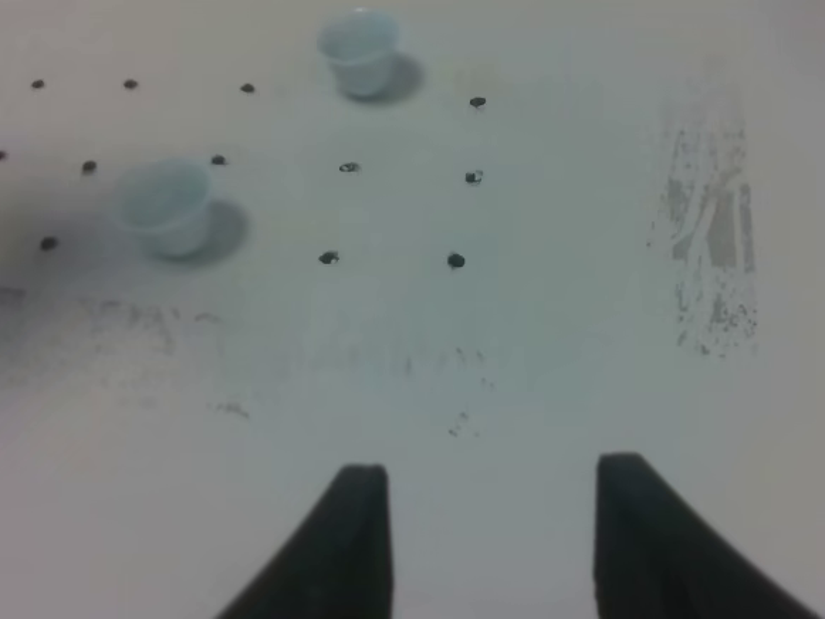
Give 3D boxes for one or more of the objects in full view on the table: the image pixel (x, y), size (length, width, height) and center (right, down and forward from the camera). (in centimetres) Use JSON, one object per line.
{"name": "light blue cup", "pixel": [164, 205], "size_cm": [5.1, 4.6, 4.1], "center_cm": [-13.4, -5.0, 48.8]}

